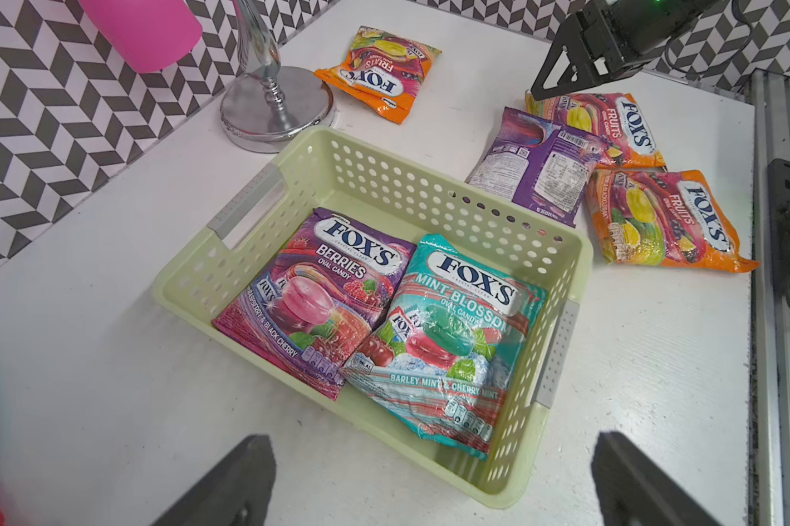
The fingertips would draw level with the basket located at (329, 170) after a forward move of 0.352 metres.
Aligning the TCP with the purple candy bag located at (541, 159) requires a shift to the right.
Measured against the claw, the basket lies left.
From the lens, the purple candy bag located at (541, 159) is about 0.453 metres away.
